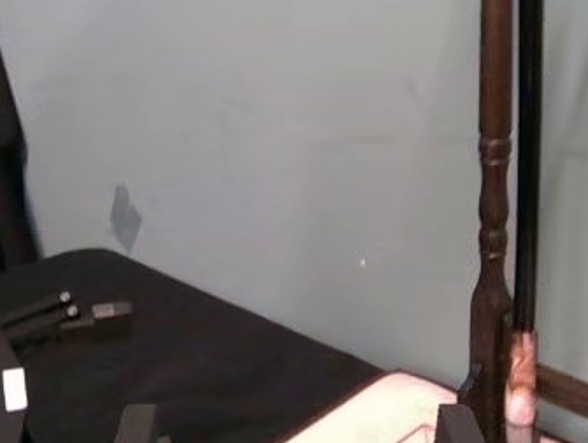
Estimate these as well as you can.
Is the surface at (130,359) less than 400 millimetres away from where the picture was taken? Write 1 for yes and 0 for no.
0
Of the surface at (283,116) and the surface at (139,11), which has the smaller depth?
surface at (283,116)
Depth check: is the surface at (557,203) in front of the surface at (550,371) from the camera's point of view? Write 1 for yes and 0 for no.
0
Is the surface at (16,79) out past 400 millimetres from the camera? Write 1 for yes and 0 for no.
1
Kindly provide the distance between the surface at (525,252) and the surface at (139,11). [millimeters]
445
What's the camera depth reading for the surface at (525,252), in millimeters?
264
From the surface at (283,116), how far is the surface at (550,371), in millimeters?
280
